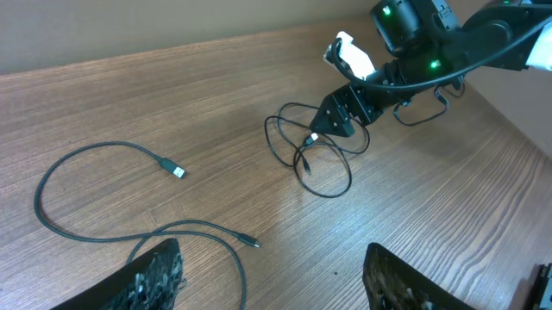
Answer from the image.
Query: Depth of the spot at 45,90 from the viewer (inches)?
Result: About 15.8in.
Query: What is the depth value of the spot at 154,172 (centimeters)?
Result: About 39.1cm.
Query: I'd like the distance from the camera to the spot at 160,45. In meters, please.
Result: About 0.529m.
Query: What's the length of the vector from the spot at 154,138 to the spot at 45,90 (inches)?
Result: About 6.6in.
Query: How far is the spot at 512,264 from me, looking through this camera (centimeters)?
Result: About 52.1cm.
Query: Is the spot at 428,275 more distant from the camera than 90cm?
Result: No.
